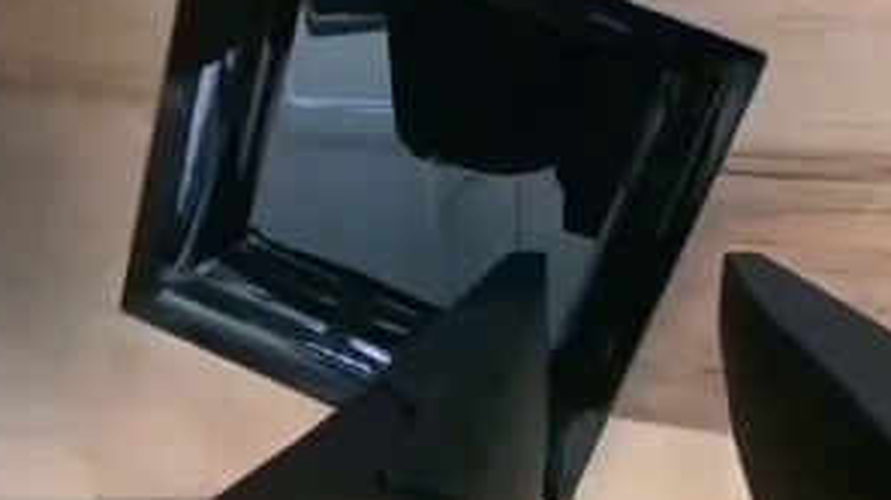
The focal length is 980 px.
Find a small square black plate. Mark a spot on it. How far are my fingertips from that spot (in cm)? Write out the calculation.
Where the fingertips would meet: at (648, 287), depth ~ 10.9 cm
Small square black plate: at (447, 125), depth ~ 11.2 cm
Forward = object depth - fingertip depth = 11.2 - 10.9 = 0.3 cm
Right of the fingertips ~ -2.3 cm
Down from the fingertips ~ -1.8 cm
Total distance = sqrt(forward**2 + right**2 + down**2) = sqrt(0.3**2 + (-2.3)**2 + (-1.8)**2) = 2.9 cm
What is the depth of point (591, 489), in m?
0.14
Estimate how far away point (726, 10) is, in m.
0.11
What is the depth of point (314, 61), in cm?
11.3
